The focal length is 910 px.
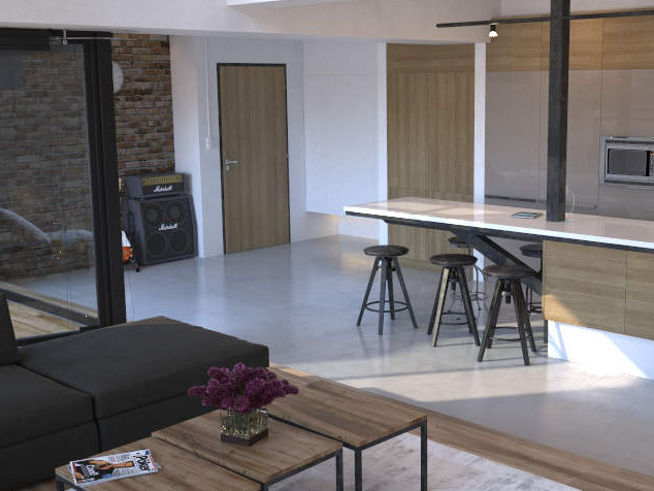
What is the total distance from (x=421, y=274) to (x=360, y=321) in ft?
6.55

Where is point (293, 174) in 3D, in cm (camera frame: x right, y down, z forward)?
(-40, -85, 1101)

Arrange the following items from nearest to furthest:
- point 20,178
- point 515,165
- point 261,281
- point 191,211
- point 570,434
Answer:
point 570,434
point 20,178
point 515,165
point 261,281
point 191,211

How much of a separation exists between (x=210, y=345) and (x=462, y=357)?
7.34 ft

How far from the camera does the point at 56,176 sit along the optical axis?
6.19m

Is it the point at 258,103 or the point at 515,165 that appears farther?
the point at 258,103

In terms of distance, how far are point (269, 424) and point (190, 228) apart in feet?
21.9

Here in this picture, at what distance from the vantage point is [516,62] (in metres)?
8.12

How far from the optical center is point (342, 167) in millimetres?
10655

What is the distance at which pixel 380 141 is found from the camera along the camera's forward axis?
9446 mm

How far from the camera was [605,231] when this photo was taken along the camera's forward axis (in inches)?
236

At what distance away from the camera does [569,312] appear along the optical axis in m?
6.05

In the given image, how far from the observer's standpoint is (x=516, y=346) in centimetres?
659

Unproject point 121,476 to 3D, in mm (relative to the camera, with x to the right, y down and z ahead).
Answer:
(-708, 796, 3221)

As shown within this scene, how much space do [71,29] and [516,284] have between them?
3356 mm

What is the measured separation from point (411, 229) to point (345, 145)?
68.6 inches

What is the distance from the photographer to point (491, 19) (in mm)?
8254

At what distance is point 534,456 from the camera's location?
4159mm

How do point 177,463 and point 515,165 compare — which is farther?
point 515,165

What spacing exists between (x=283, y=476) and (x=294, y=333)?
381 cm

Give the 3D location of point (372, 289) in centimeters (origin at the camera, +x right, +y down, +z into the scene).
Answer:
(43, 41, 851)

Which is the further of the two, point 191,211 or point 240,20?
point 191,211

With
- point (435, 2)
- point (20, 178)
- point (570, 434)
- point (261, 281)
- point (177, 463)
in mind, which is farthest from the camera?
point (261, 281)
